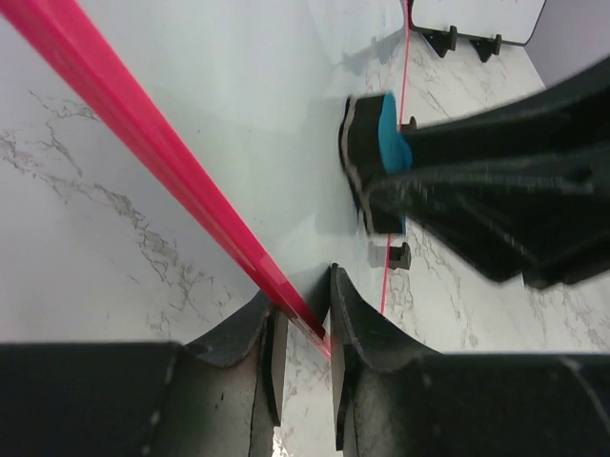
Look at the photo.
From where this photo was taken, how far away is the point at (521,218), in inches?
6.3 in
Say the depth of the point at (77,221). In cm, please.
21.5 cm
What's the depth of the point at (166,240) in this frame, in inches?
9.4 in
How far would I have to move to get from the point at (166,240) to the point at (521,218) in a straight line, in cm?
20.0 cm
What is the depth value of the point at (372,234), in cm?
18.5 cm
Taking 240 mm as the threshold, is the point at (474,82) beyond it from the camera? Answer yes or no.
Yes
